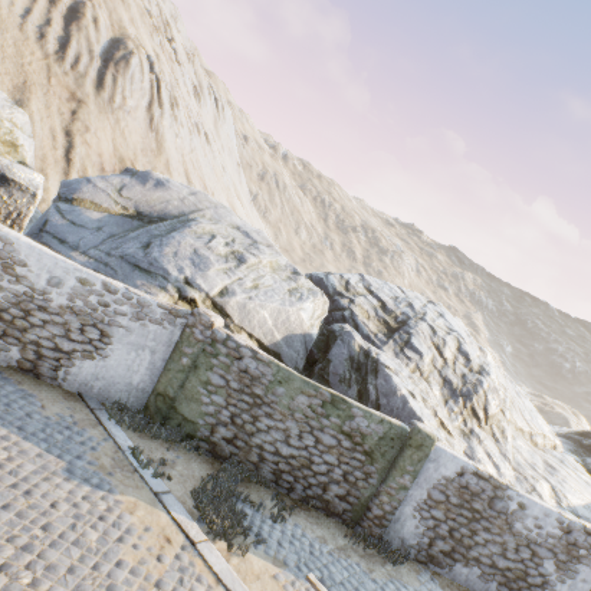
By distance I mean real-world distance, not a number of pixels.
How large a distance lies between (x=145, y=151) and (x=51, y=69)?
719 centimetres

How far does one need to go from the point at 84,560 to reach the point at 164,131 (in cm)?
3714

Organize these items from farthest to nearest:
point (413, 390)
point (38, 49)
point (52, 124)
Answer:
point (38, 49), point (52, 124), point (413, 390)

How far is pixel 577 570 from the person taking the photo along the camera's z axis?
1098 centimetres

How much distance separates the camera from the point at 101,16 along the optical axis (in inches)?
1519

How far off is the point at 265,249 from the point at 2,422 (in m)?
10.1

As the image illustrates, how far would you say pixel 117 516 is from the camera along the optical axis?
333 inches

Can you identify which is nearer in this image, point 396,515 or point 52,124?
point 396,515

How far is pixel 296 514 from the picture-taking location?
36.6 ft

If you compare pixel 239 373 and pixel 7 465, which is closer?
pixel 7 465

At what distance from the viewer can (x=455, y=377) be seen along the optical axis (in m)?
19.2

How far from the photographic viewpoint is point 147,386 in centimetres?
1215

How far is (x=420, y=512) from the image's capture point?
1141 cm

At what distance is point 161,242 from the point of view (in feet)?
47.3

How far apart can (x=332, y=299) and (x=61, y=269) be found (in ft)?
35.1

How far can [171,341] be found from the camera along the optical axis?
12.0 meters

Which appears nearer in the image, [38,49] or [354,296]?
[354,296]

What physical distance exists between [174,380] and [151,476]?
2.62 meters

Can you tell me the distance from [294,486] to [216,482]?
2.19 meters

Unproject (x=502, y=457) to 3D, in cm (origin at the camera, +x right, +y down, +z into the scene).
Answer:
(800, 628, 1665)

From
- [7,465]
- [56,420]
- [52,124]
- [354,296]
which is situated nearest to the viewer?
[7,465]

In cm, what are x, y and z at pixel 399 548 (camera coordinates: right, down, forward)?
(271, 658, 1136)

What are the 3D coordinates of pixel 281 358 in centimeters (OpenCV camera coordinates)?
(-39, 207, 1471)
